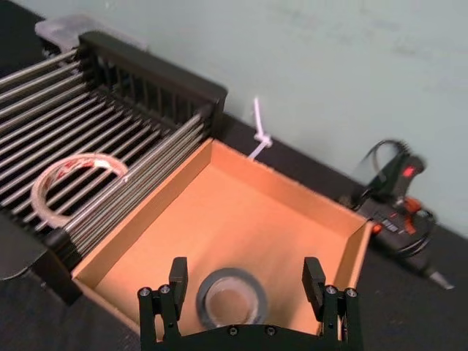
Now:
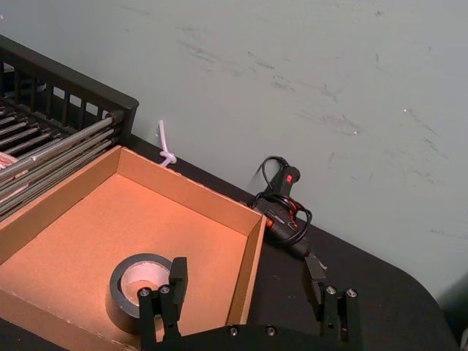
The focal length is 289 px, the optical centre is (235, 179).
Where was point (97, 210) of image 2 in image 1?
[190, 210]
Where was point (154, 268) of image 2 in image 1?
[239, 284]
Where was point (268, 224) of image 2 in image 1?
[374, 230]
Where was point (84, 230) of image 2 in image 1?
[178, 232]
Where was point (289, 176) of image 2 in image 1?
[408, 168]
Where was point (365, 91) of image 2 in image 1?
out of view
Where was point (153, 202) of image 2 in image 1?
[245, 197]
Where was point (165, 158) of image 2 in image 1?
[259, 142]
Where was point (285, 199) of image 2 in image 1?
[398, 202]
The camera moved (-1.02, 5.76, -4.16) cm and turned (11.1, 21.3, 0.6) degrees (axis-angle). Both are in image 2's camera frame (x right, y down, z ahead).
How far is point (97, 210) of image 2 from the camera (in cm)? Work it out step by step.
In image 1: (190, 210)
Lens distortion: small
Corrected for the turn = (190, 210) rotated by (-11.1, -21.3, -0.6) degrees = (62, 280)
Parallax in y = 280 - 210 = 70 px
Pixels from centre = 280 - 179 = 101 px
Depth = (focal length * move down - pixels from centre * move ahead) / parallax = (289 * 5.76 - 101 * (-4.16)) / 70 = (1664.64 - (-420.16)) / 70 = 2084.8 / 70 = 29.8 cm
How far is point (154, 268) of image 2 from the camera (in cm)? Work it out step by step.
In image 1: (239, 284)
Lens distortion: small
Corrected for the turn = (239, 284) rotated by (-11.1, -21.3, -0.6) degrees = (123, 365)
Parallax in y = 365 - 268 = 97 px
Pixels from centre = 365 - 179 = 186 px
Depth = (focal length * move down - pixels from centre * move ahead) / parallax = (289 * 5.76 - 186 * (-4.16)) / 97 = (1664.64 - (-773.76)) / 97 = 2438.4 / 97 = 25.1 cm
